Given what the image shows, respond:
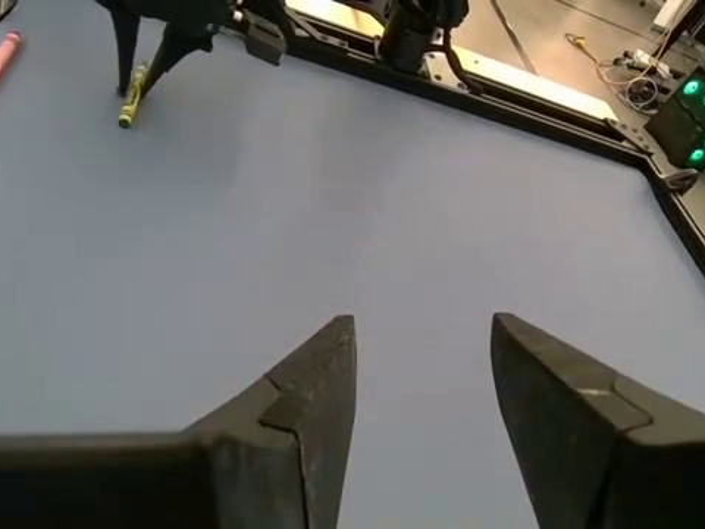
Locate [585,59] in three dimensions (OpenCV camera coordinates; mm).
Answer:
(1791, -1576, 3543)

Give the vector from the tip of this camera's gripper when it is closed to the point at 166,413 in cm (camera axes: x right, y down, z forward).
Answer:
(-10.9, 5.7, 13.5)

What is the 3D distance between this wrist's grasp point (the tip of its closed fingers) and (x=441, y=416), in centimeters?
20.1

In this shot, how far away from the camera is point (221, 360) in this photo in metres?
0.270

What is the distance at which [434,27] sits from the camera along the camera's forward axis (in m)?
0.508

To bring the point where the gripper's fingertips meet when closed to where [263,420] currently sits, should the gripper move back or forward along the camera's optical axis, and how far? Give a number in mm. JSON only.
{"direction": "back", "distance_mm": 46}

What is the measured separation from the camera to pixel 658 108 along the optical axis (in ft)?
10.773

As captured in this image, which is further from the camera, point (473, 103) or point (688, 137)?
point (688, 137)

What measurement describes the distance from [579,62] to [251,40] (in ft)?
12.460

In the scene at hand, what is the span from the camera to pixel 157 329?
0.887ft

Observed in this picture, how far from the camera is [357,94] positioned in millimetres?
506

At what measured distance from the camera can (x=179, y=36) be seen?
1.205ft

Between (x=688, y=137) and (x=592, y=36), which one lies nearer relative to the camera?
(x=688, y=137)

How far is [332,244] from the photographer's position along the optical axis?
1.165ft

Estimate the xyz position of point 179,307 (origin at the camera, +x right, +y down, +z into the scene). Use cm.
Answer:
(-10.1, 2.5, 28.4)

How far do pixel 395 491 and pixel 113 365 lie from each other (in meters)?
0.162

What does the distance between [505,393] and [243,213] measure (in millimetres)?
282

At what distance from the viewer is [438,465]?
271 millimetres

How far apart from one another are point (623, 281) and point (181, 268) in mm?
396

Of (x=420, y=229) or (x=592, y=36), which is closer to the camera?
(x=420, y=229)

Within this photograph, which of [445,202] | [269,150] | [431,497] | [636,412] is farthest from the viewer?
[445,202]

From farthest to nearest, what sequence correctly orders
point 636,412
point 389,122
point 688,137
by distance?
point 688,137 → point 389,122 → point 636,412

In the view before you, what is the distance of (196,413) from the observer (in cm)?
24.8

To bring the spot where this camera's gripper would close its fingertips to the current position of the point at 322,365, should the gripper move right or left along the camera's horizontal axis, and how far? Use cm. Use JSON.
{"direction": "left", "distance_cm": 2.1}

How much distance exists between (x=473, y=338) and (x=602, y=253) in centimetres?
21.9

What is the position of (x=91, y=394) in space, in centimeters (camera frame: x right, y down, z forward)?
(-12.7, 6.4, 23.9)

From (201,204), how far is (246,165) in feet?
0.194
